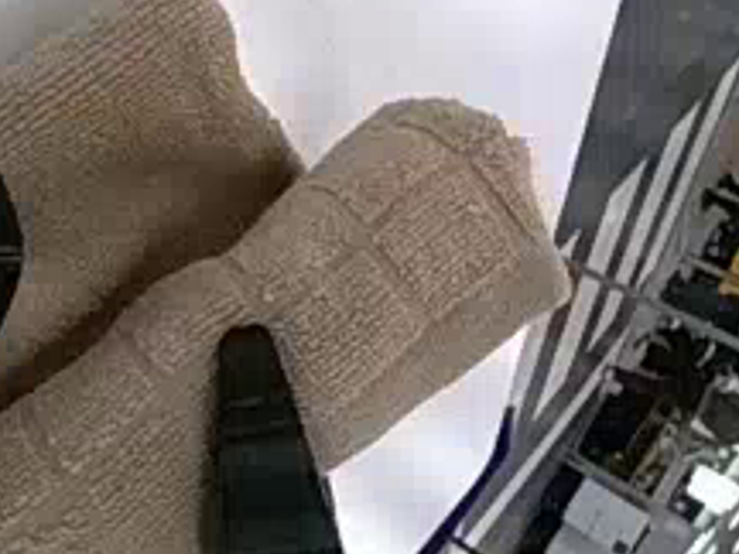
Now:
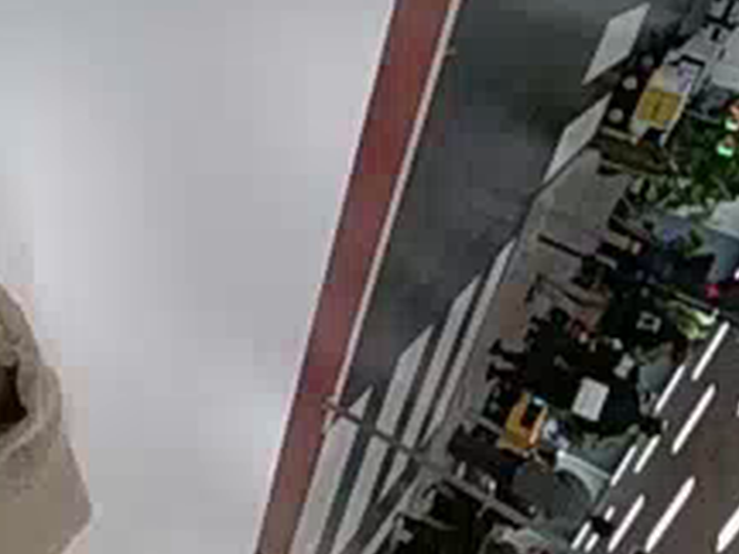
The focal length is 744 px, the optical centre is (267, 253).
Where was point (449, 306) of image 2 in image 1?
[665, 139]
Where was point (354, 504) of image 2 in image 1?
[561, 354]
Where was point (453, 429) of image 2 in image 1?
[667, 276]
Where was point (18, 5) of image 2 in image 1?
out of view
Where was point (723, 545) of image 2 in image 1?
out of view
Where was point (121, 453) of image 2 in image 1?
hidden
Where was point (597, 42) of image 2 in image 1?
out of view
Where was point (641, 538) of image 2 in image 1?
out of view
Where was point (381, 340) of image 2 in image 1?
[590, 177]
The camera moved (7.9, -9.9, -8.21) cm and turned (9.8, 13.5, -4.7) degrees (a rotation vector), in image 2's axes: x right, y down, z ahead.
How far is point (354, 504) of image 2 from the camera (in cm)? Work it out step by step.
In image 1: (561, 354)
Lens distortion: small
With the camera's turn undone = (561, 354) rotated by (-9.8, -13.5, 4.7) degrees = (366, 495)
Parallax in x = 366 − 354 = 12 px
Pixels from centre = 366 − 267 = 99 px
Depth = (focal length × move right − pixels from centre × move ahead) ÷ parallax = (744 × 7.9 − 99 × (-8.21)) ÷ 12 = (5877.6 − (-812.79)) ÷ 12 = 6690.39 ÷ 12 = 557.5 cm
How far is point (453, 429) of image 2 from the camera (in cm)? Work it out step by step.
In image 1: (667, 276)
Lens distortion: small
With the camera's turn undone = (667, 276) rotated by (-9.8, -13.5, 4.7) degrees = (461, 422)
Parallax in x = 461 − 453 = 8 px, too small to triangulate
Depth ≈ 764.2 cm
